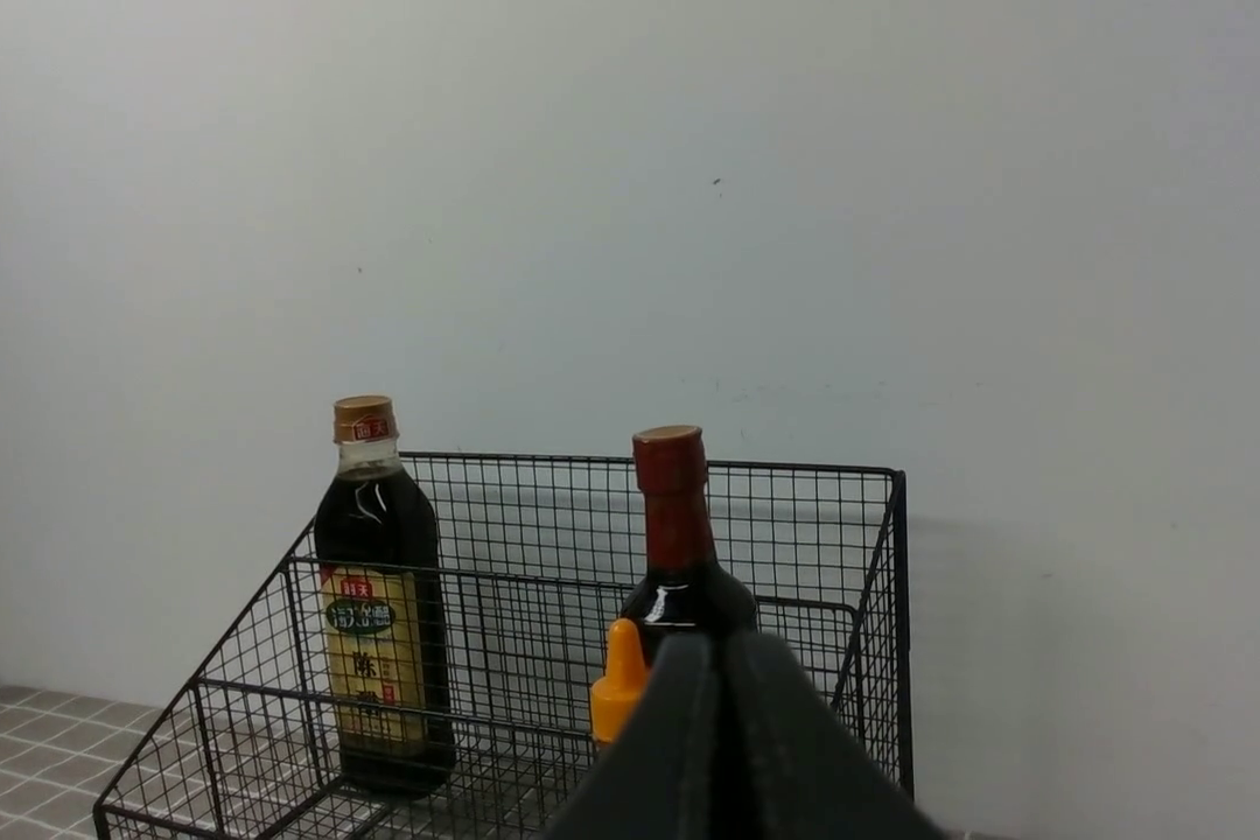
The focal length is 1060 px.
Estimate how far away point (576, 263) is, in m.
0.65
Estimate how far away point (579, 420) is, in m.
0.67
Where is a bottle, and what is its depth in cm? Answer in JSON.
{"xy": [372, 520], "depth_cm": 61.9}
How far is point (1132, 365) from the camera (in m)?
0.54
